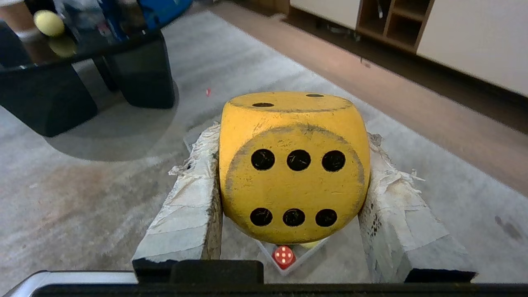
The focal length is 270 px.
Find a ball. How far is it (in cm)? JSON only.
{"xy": [48, 21], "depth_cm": 75.7}
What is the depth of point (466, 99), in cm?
118.2
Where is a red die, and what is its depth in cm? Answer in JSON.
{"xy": [283, 254], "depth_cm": 67.6}
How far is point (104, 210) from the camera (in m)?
0.869
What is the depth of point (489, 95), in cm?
119.1
